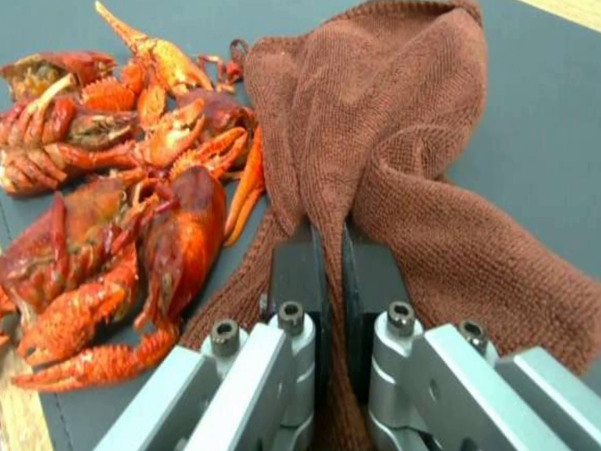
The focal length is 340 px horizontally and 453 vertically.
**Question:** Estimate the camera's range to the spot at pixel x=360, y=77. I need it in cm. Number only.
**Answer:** 15.9

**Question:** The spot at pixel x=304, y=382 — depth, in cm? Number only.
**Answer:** 8.8

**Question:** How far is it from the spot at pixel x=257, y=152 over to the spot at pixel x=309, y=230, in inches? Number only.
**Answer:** 2.1

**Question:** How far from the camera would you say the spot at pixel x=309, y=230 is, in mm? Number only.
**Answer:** 124

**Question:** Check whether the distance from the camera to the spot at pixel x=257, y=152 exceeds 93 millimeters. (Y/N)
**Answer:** Y

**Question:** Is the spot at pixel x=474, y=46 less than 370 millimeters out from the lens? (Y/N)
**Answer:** Y

